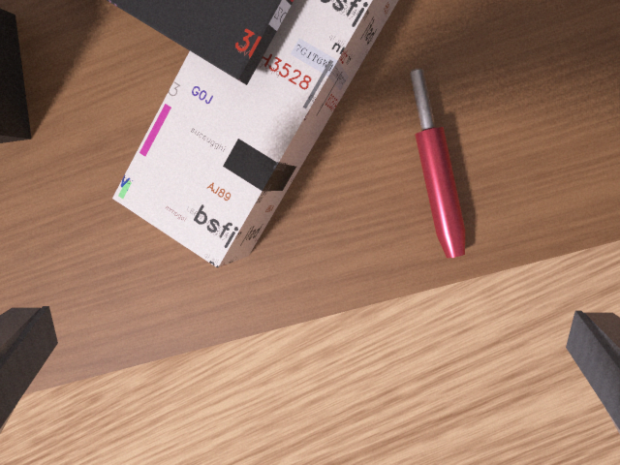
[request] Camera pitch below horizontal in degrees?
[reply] 78°
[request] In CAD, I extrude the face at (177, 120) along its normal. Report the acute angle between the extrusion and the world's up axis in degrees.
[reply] 0°
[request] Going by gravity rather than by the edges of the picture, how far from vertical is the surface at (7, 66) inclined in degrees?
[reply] 0°
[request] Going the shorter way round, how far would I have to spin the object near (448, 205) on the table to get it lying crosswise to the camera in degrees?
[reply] 77°
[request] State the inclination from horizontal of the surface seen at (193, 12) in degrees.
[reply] 15°
